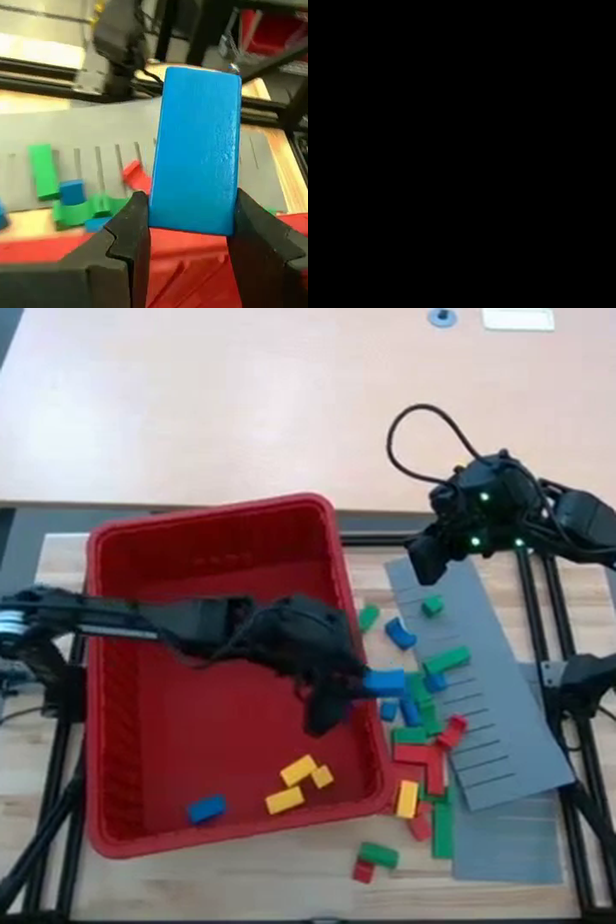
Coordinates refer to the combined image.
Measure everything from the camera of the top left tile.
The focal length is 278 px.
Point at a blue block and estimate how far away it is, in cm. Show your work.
Pixel: (196, 149)
Edges: (189, 231), (207, 69)
Size in the image = sqrt((207 - 189)^2 + (231 - 69)^2) = 163 px
Real size ≈ 6.1 cm
Depth = focal length * real size / size in the image = 278 * 6.1 / 163 = 10.4 cm
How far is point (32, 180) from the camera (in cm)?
40.2
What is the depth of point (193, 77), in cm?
10.7
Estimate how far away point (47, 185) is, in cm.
38.6
